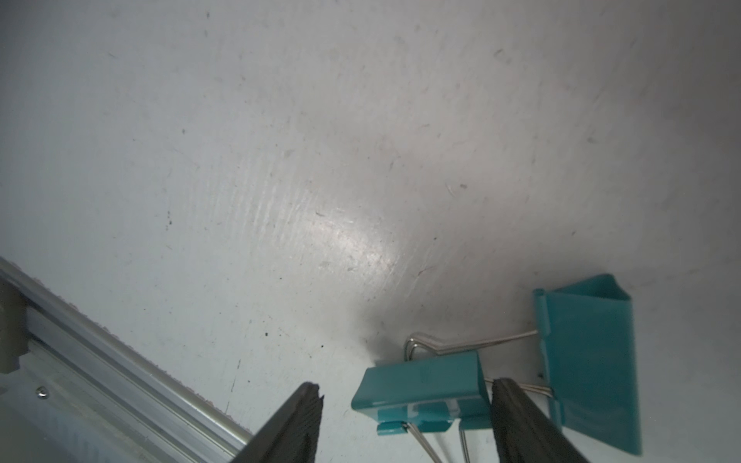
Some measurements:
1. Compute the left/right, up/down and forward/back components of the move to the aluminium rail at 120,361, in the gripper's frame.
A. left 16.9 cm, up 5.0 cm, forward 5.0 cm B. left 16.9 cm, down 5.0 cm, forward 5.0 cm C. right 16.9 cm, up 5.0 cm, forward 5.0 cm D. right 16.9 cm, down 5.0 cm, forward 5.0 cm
B. left 16.9 cm, down 5.0 cm, forward 5.0 cm
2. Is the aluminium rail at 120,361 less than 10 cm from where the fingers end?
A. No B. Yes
A. No
